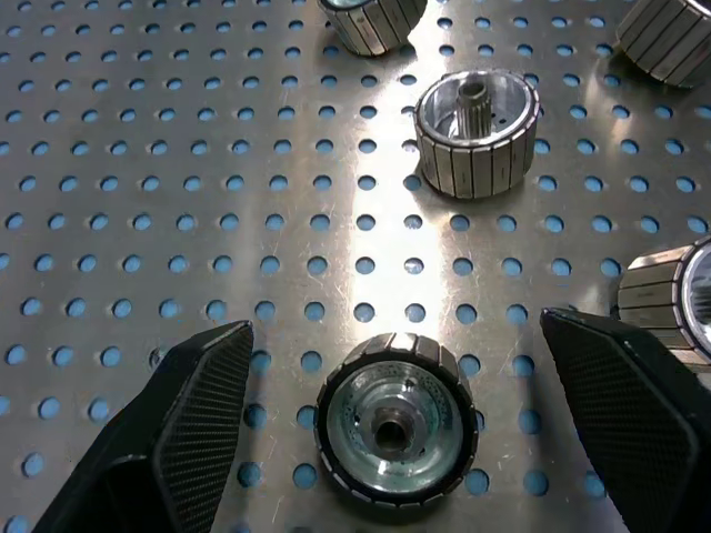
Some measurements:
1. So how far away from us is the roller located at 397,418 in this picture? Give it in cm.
9.8
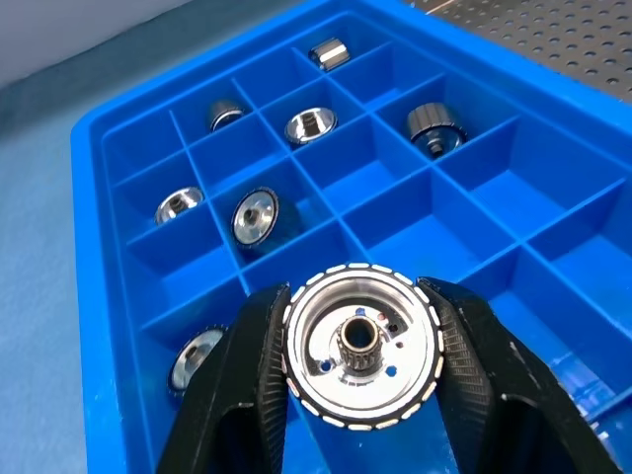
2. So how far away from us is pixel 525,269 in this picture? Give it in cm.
15.8
